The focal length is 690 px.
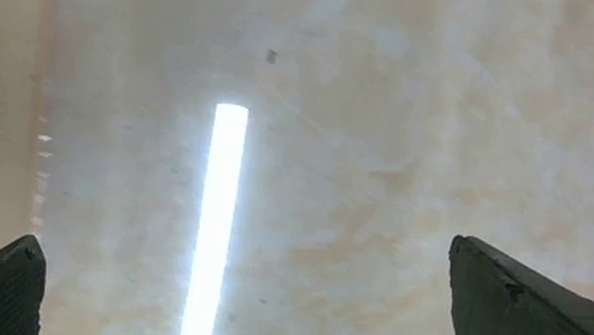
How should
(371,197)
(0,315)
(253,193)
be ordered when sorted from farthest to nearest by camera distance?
(371,197)
(253,193)
(0,315)

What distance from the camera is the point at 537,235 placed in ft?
1.111

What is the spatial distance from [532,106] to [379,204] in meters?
0.092

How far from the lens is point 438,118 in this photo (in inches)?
11.49

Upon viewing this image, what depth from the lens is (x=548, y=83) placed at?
1.058 feet

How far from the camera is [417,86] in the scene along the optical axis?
28.3cm

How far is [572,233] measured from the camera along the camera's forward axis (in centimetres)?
35.3

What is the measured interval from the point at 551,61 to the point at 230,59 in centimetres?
16.1

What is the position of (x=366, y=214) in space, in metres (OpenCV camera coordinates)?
(0.028, 0.019, 0.282)

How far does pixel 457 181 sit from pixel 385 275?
0.171 feet

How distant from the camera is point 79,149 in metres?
0.216

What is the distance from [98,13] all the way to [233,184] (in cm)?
7.6

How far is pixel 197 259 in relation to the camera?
24.6 centimetres

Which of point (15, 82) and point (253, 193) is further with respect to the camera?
point (253, 193)

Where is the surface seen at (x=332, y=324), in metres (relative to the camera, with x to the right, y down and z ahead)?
(0.014, 0.064, 0.284)

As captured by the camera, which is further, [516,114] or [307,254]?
[516,114]

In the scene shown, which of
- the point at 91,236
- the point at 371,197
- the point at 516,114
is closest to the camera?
the point at 91,236

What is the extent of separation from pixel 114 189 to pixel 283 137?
0.065 meters

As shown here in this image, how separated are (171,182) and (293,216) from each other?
0.052m

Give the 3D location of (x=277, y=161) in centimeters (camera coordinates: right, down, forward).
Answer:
(-0.8, -0.2, 25.5)

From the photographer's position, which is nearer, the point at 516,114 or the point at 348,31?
the point at 348,31

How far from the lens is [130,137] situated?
224mm

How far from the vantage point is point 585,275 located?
0.365 meters
